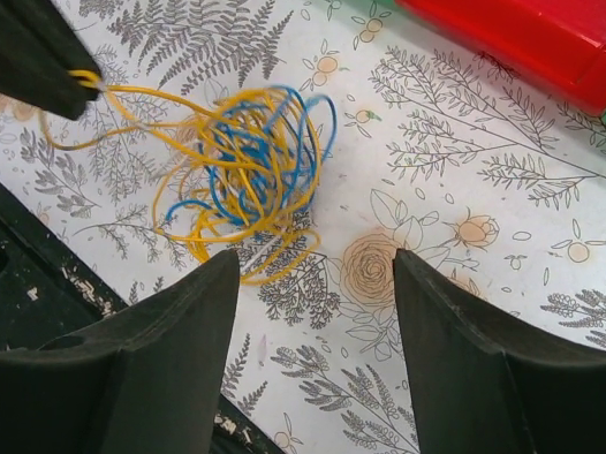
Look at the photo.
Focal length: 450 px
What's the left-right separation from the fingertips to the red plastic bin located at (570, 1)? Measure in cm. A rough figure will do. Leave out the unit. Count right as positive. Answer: 13
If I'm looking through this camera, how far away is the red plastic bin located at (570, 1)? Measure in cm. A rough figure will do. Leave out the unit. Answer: 24
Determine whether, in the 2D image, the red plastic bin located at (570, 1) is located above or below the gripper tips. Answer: above
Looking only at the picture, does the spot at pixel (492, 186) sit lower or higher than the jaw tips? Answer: higher
